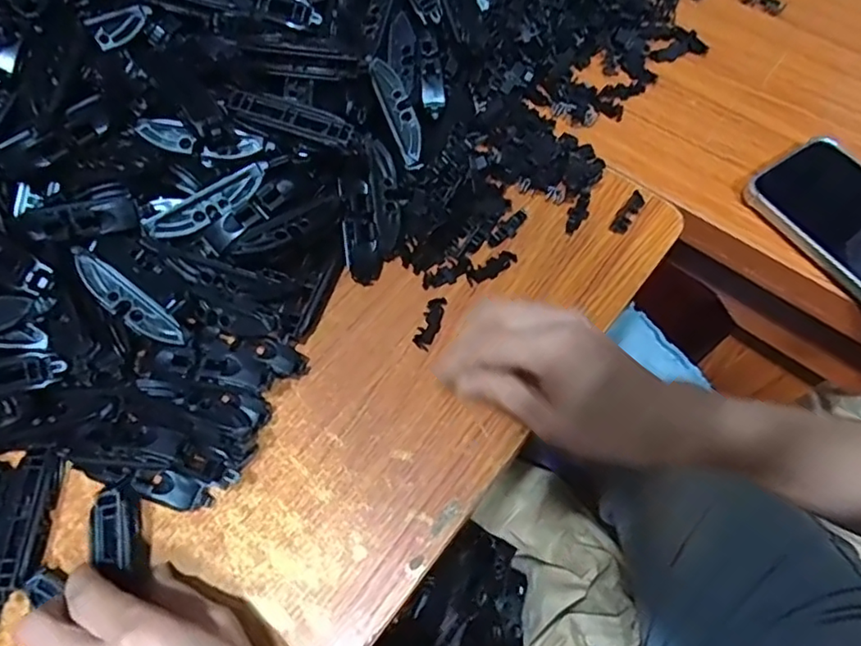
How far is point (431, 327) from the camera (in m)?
0.37
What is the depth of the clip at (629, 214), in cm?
39.9
